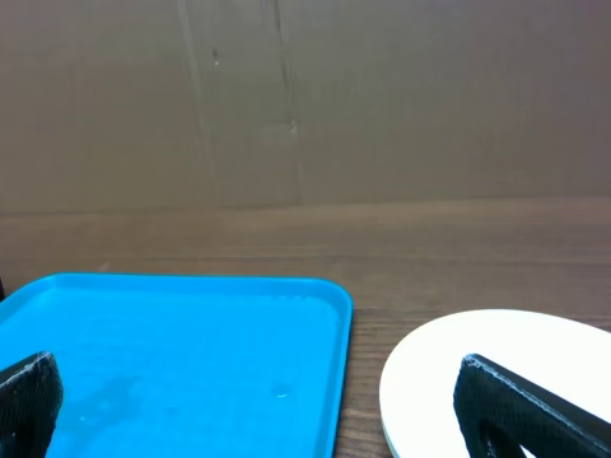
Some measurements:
<question>How far should the end effector advance along its axis to be level with the tray at pixel (201, 358) in mm? A rough figure will do. Tell me briefly.</question>
<answer>Around 216 mm forward.</answer>
<question>what's the forward distance to the white plate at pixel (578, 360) from the fingertips along the gripper's pointing direction
In mm, please. A rough figure will do. Tell me briefly.</question>
<answer>148 mm forward.</answer>
<question>With respect to the gripper, is the tray at pixel (201, 358) located on the left or on the right? Tell me briefly.</question>
<answer>Hmm, left.</answer>
